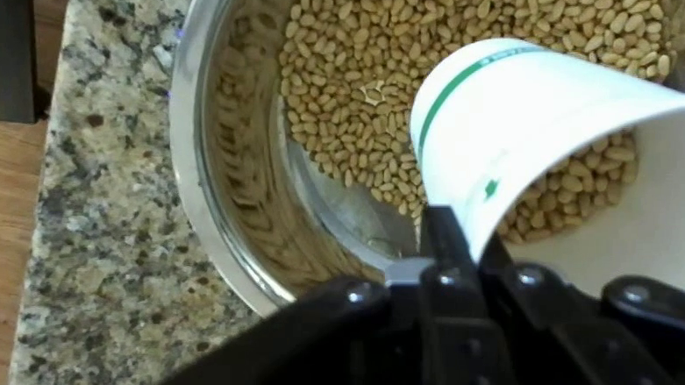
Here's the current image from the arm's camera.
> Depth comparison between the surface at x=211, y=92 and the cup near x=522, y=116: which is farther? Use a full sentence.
In terms of distance to the camera, between the surface at x=211, y=92 and the cup near x=522, y=116 the larger belongs to the surface at x=211, y=92.
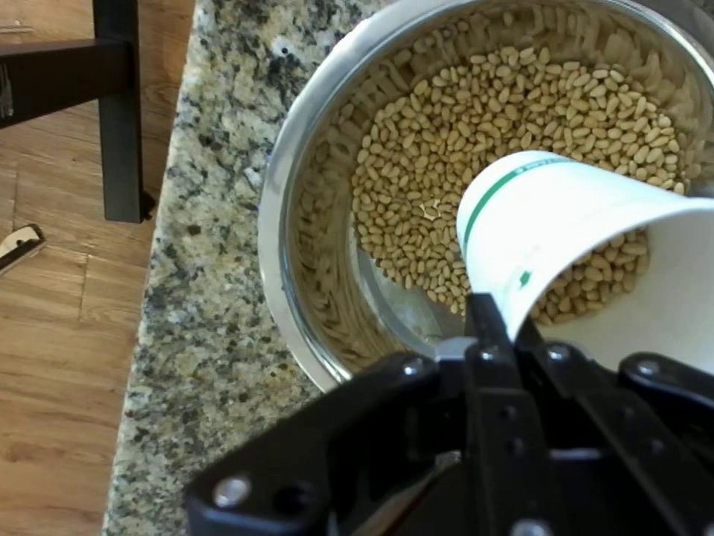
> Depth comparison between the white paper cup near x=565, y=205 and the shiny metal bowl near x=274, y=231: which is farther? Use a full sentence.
In terms of distance to the camera, between the white paper cup near x=565, y=205 and the shiny metal bowl near x=274, y=231 the larger belongs to the shiny metal bowl.
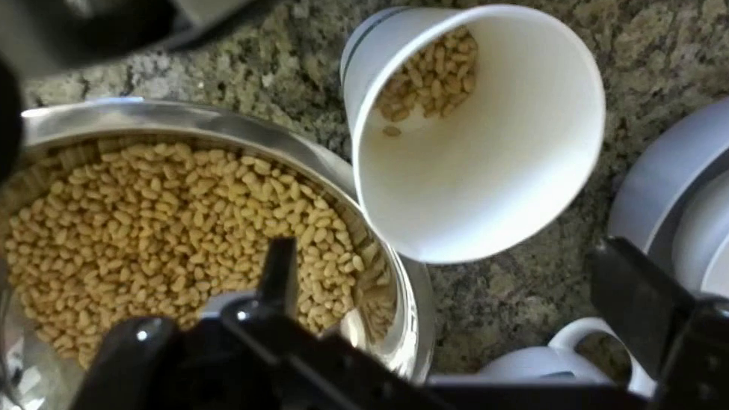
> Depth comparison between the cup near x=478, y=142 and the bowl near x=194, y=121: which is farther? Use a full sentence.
In terms of distance to the camera, between the cup near x=478, y=142 and the bowl near x=194, y=121 the larger belongs to the cup.
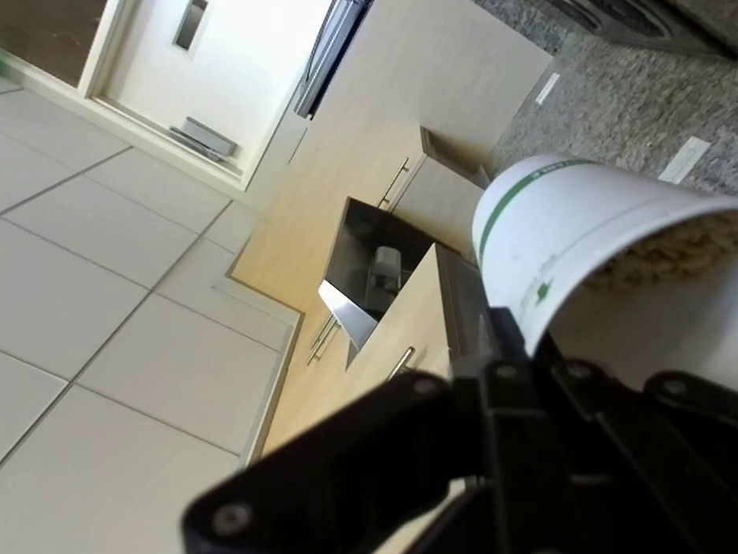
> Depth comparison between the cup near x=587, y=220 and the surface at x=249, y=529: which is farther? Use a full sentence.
In terms of distance to the camera, between the cup near x=587, y=220 and the surface at x=249, y=529 the larger belongs to the cup near x=587, y=220.
